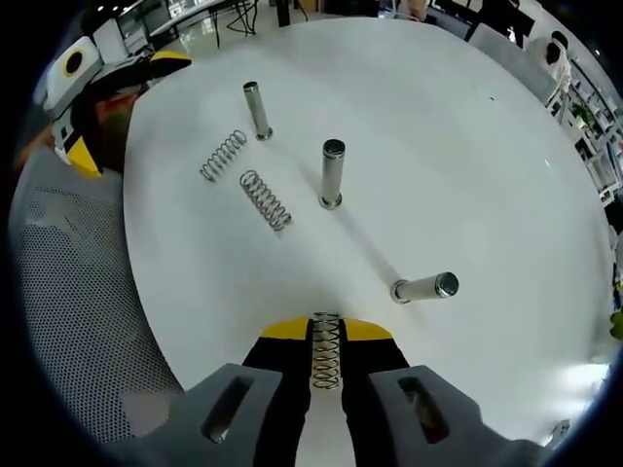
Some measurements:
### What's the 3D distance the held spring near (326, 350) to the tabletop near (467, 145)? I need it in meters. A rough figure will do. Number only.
0.24

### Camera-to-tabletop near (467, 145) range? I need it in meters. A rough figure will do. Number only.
0.18

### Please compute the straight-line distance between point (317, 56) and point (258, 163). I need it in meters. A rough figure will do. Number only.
0.24

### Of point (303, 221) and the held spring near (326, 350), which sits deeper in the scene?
point (303, 221)

